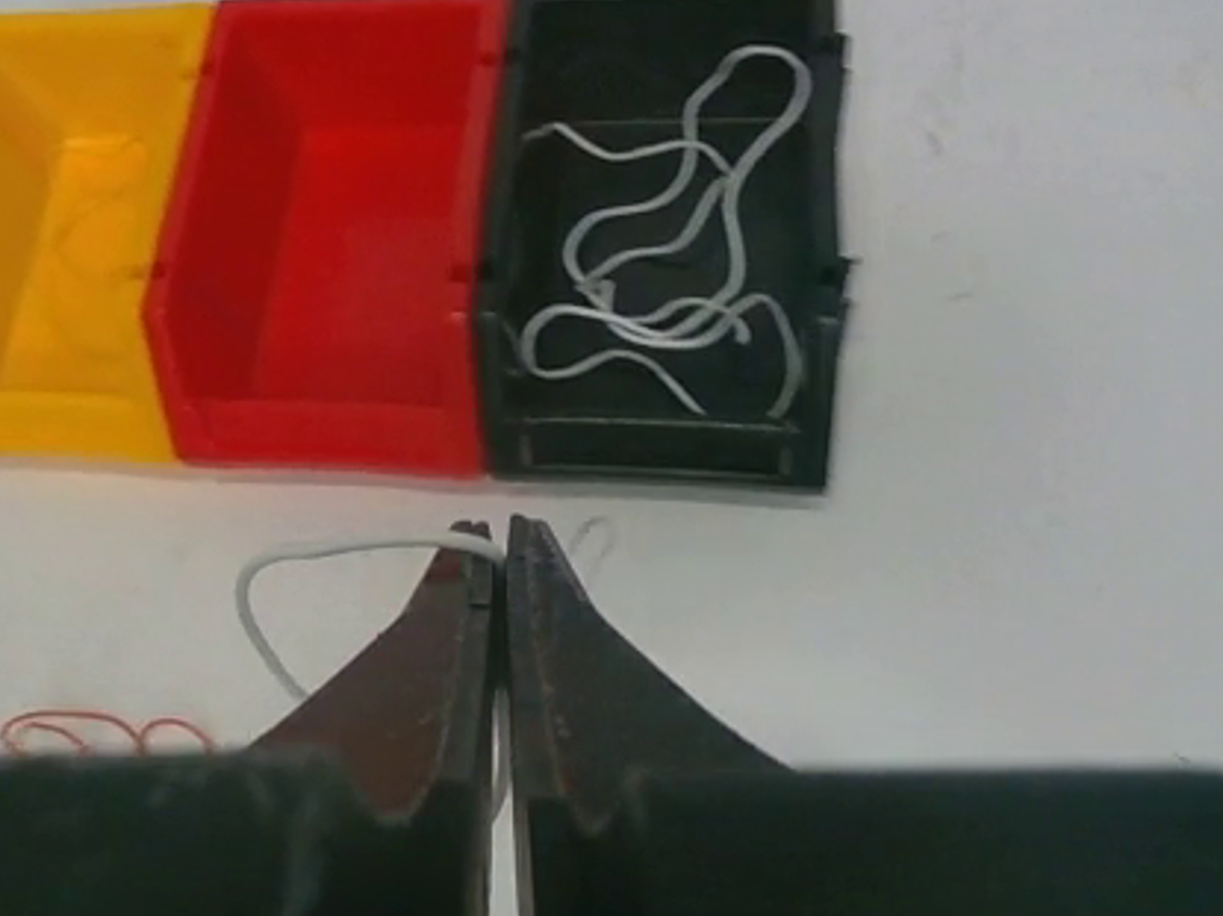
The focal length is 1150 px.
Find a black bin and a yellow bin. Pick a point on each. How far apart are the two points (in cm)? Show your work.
Black bin: at (608, 54), depth ≈ 44.9 cm
Yellow bin: at (7, 281), depth ≈ 51.0 cm
Offset across the image ≈ 27.5 cm
Depth offset = 51.0 − 44.9 = 6.1 cm
Straight-line distance = √(offset across the image² + depth offset²) = √(27.5² + 6.1²) = 28.2 cm
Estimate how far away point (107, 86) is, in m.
0.508
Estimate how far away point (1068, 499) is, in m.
0.410
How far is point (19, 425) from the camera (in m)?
0.449
